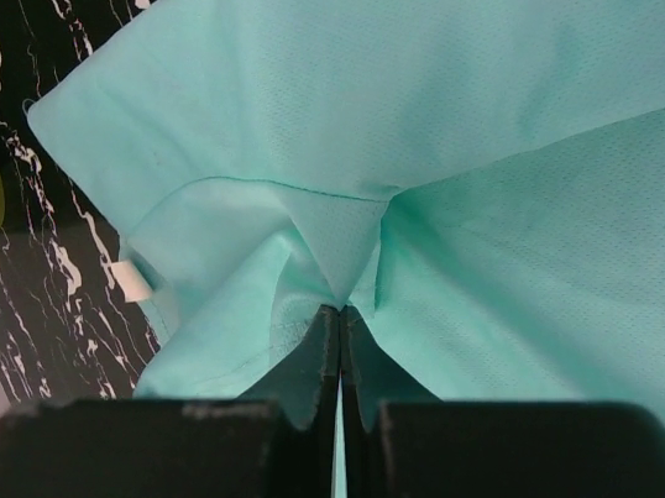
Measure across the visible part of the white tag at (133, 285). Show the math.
Actual size ≈ 2.5 cm
Endpoints: (121, 261), (142, 300)
Size in pixels = √((142 − 121)² + (300 − 261)²) = 44 px
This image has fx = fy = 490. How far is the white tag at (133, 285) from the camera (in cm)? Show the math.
Depth = focal length × actual size / size in pixels = 490 × 2.5 / 44 = 27.8 cm
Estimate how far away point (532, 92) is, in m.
0.135
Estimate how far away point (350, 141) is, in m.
0.162
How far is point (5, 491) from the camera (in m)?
0.030
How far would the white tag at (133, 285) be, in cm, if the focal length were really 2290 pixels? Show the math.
Depth = focal length × actual size / size in pixels = 2290 × 2.5 / 44 = 130.1 cm
